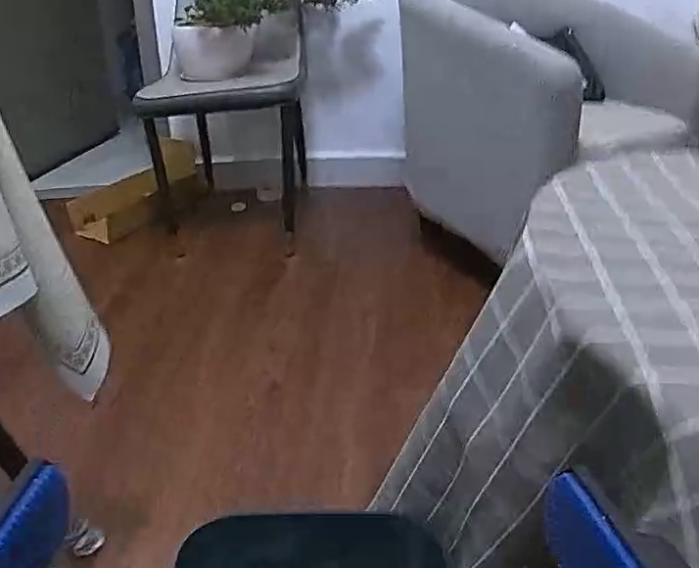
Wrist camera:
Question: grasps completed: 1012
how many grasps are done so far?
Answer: 1012 grasps have been completed.

Question: am i right that the wooden floor at column 229, row 354 is further from camera than the spot at pixel column 422, row 131
(yes/no)
Answer: No.

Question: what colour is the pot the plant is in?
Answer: The plant pot is white.

Question: depth from camera for the spot at pixel column 245, row 313
A rough figure will do. Use a full sentence.
Answer: The spot at pixel column 245, row 313 sits about 129 centimetres away.

Question: The spot at pixel column 502, row 387 is how far from the camera? A rough figure will do. Tell me briefly.
Answer: Looks like 36 centimetres.

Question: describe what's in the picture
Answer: A room with a brown wooden floor, a potted plant on a chair, a grey armchair, a table with a striped grey cloth, and blue gripper fingers at the bottom edge.

